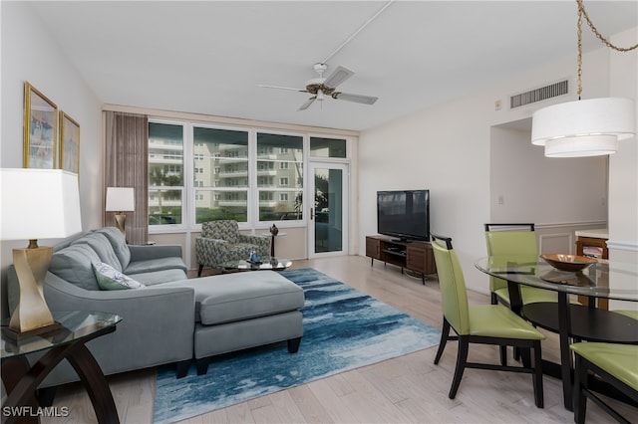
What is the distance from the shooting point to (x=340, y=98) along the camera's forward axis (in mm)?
3453

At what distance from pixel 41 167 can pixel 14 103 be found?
0.58 meters

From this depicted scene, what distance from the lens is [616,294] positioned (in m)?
1.66

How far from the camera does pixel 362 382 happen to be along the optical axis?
2.12 metres

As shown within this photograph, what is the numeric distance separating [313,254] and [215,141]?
280 centimetres

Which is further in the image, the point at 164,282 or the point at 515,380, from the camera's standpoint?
the point at 164,282

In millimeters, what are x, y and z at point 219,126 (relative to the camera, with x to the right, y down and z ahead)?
(-1714, -1473, 5559)

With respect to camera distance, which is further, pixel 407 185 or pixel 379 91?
pixel 407 185

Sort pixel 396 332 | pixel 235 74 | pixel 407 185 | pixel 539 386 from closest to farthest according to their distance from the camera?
pixel 539 386, pixel 396 332, pixel 235 74, pixel 407 185

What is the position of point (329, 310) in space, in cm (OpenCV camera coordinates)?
(11, 106, 347)

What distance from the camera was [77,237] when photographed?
10.5 feet

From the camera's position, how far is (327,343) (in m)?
2.67

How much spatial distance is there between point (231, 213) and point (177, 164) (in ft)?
3.94

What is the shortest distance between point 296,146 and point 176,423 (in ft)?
16.9

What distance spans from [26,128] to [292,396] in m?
2.45

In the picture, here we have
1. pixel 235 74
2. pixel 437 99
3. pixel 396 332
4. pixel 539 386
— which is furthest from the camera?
pixel 437 99

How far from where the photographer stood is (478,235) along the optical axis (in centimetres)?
414

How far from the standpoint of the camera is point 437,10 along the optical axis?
235cm

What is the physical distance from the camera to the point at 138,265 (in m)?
3.63

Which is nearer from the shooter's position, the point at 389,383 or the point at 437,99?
the point at 389,383

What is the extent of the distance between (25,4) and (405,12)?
266 centimetres

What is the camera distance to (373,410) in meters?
1.84

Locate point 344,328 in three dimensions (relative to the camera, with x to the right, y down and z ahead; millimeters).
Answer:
(236, 1086, 2982)
